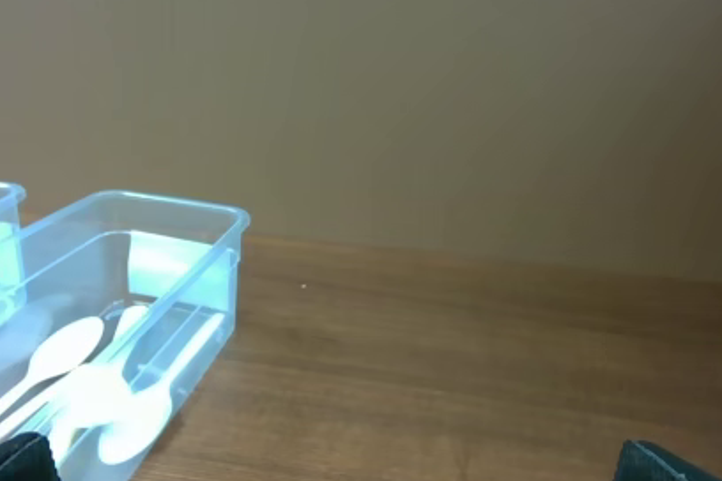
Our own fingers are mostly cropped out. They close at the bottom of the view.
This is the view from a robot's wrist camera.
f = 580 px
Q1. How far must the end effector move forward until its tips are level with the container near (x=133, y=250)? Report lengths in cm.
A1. 35.5 cm.

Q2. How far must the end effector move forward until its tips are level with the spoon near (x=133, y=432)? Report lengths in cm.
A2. 18.7 cm.

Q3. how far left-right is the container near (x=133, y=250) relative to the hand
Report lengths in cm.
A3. Left: 16.7 cm.

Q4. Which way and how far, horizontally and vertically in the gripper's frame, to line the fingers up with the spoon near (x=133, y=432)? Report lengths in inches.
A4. Left: 4.7 in; down: 6.4 in.

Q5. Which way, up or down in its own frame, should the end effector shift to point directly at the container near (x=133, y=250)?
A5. Down.

